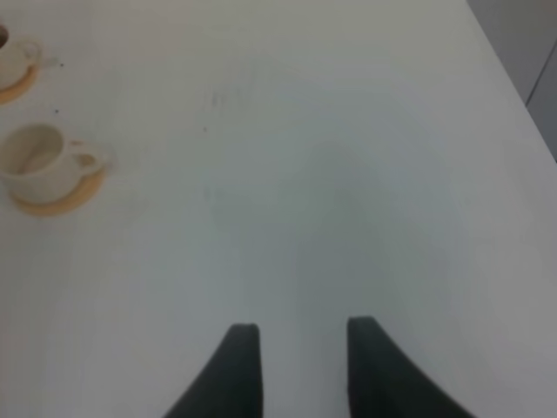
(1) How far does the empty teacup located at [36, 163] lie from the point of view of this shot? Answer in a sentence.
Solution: Looking through the camera, the empty teacup located at [36, 163] is about 14.3 inches away.
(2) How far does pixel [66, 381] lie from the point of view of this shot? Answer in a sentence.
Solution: Looking through the camera, pixel [66, 381] is about 11.4 inches away.
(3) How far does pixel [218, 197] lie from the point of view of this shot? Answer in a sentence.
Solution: Looking through the camera, pixel [218, 197] is about 13.9 inches away.
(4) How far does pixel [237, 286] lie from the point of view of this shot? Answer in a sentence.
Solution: Looking through the camera, pixel [237, 286] is about 12.4 inches away.
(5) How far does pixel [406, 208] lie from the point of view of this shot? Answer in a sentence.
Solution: Looking through the camera, pixel [406, 208] is about 13.4 inches away.
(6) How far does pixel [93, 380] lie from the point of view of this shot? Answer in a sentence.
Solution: Looking through the camera, pixel [93, 380] is about 11.4 inches away.
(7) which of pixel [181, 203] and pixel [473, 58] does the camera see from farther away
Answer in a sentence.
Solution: In terms of distance to the camera, between pixel [181, 203] and pixel [473, 58] the larger belongs to pixel [473, 58].
